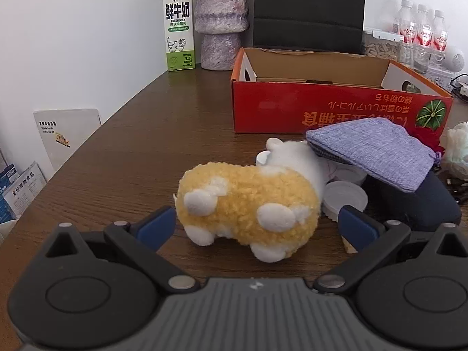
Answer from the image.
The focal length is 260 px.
To be in the horizontal centre of the wrist-camera image, the purple cloth pouch would need to be nudged to the left.
to get centred horizontally in the frame, the dark zip case near (426, 203) needs to go left.
As the camera sees it, getting the dark zip case near (426, 203) to the milk carton near (177, 28) takes a move of 339 millimetres left, 333 millimetres up and 375 millimetres forward.
In the camera's frame, moving the white lid near (345, 198) to where the milk carton near (177, 28) is takes 269 millimetres left, 328 millimetres up and 349 millimetres forward.
Which way the purple cloth pouch moves to reach the yellow-and-white plush toy, left or right in the image: left.
With the dark zip case near (426, 203) as the reference, the open red cardboard box near (328, 107) lies to the left in the picture.
Looking at the image, the yellow-and-white plush toy is positioned relative to the purple cloth pouch in this vertical direction: down.
the yellow-and-white plush toy is the destination; in depth from the camera, the milk carton near (177, 28) goes closer
